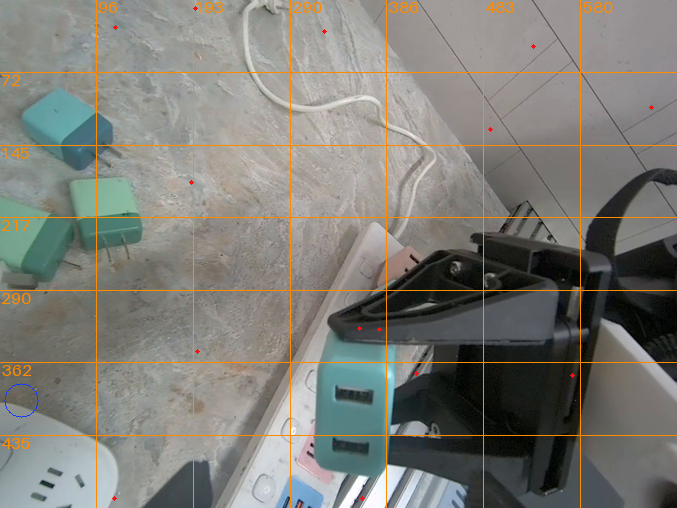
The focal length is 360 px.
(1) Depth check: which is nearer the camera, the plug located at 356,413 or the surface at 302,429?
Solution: the plug located at 356,413
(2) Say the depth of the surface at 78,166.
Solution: 29.8 centimetres
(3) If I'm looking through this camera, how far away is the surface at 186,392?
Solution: 28.4 centimetres
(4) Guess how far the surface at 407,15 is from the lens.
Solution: 65.2 centimetres
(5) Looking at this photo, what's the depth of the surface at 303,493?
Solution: 27.4 centimetres
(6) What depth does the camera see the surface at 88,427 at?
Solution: 24.6 centimetres
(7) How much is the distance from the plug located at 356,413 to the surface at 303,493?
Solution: 20.1 centimetres
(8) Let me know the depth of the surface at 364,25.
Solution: 60.2 centimetres
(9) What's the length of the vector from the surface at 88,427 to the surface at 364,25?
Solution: 61.7 centimetres
